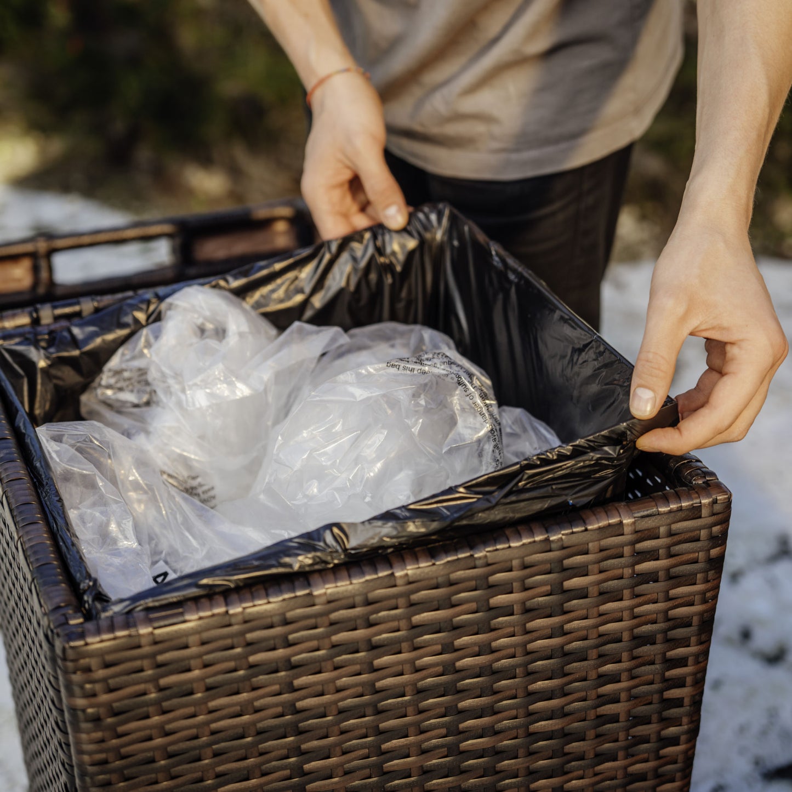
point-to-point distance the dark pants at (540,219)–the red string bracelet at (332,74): 23.8 centimeters
